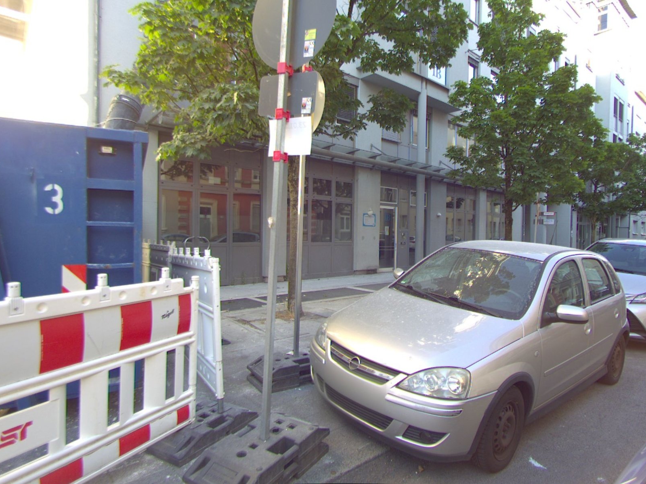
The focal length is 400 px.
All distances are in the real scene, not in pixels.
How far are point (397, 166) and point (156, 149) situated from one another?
27.1 ft

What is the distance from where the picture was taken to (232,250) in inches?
405

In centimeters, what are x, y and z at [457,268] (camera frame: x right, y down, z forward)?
(124, 24, 365)

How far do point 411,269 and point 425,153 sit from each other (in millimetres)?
10826

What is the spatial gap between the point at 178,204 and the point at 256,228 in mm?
16029

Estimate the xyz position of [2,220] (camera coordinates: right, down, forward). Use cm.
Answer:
(-215, -14, 280)

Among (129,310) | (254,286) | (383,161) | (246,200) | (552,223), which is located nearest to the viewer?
(129,310)

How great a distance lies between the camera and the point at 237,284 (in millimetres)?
10183

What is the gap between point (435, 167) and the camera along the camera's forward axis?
14.0 metres

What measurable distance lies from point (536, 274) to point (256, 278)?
327 inches

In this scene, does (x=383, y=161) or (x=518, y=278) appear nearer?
(x=518, y=278)

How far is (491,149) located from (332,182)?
4.72 metres

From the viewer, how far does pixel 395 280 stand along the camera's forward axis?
3910 millimetres

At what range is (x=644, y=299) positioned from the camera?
17.5 ft

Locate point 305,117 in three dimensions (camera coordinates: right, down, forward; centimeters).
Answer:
(-10, -69, 233)

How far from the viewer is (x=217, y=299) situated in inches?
318

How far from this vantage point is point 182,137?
5.38m

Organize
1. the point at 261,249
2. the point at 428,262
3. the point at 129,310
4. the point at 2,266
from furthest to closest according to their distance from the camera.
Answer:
the point at 261,249 → the point at 129,310 → the point at 428,262 → the point at 2,266

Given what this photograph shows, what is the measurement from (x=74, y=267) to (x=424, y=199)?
1240 centimetres

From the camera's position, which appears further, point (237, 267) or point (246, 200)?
point (246, 200)

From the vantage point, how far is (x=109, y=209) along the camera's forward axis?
3.18m

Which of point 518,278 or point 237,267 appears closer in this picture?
point 518,278

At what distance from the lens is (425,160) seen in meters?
14.0
